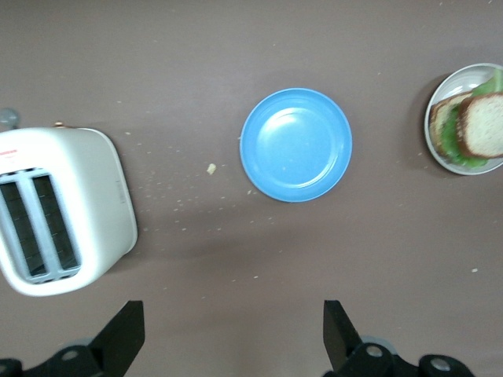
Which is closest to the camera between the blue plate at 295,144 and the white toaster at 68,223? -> white toaster
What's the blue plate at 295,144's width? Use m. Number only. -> 0.199
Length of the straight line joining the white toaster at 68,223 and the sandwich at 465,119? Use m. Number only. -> 0.618
